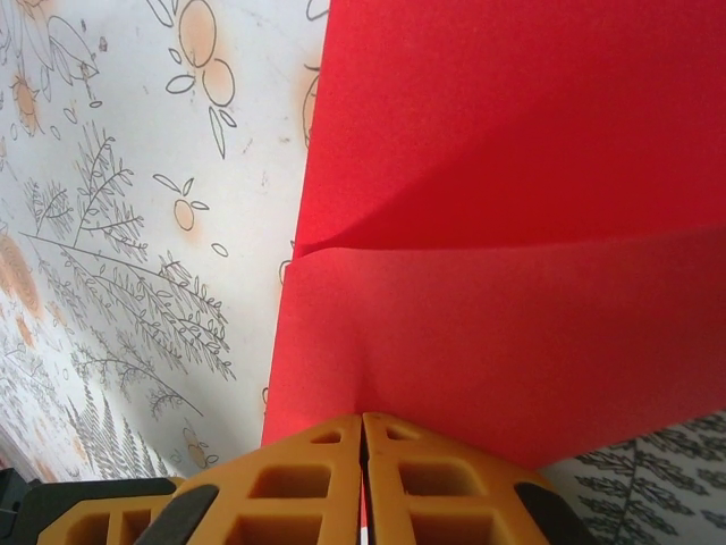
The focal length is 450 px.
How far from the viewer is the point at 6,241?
0.225m

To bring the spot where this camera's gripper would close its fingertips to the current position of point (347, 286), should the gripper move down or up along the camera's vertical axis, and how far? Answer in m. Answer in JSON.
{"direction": "up", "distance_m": 0.031}

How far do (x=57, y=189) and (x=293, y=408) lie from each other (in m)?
0.124

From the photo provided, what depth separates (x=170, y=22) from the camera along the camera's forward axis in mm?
90

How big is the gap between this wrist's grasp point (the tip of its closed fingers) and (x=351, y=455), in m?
0.022

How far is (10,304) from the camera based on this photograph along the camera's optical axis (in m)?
0.266

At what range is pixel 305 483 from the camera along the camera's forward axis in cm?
7.3

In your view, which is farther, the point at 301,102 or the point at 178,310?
the point at 178,310

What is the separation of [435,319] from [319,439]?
0.099ft

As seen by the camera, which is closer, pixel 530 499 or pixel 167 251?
pixel 530 499

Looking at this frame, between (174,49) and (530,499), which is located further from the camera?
(174,49)

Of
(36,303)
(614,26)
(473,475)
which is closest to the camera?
(614,26)

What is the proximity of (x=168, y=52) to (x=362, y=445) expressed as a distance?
0.289 feet

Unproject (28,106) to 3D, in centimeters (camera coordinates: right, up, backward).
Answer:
(-11.2, 5.5, -14.8)

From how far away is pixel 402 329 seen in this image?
78mm

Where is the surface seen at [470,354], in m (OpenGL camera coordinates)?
(0.017, -0.013, -0.071)

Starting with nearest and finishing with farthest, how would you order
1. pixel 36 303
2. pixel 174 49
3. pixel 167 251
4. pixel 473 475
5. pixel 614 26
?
1. pixel 614 26
2. pixel 473 475
3. pixel 174 49
4. pixel 167 251
5. pixel 36 303

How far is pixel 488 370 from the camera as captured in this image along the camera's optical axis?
0.229ft

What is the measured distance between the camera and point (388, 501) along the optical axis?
0.199 feet

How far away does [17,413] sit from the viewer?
0.395 metres

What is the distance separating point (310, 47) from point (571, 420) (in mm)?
69

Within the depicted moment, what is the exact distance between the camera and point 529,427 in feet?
0.226

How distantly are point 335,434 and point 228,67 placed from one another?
0.071 metres

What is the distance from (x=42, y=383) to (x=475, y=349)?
1.038 feet

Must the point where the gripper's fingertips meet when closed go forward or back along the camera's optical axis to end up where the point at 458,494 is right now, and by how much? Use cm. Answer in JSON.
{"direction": "back", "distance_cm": 2.1}

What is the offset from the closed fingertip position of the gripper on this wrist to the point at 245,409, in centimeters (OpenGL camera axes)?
(-3.4, -0.4, -3.1)

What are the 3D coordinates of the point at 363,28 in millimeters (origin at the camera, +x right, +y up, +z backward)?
(0, 35, -64)
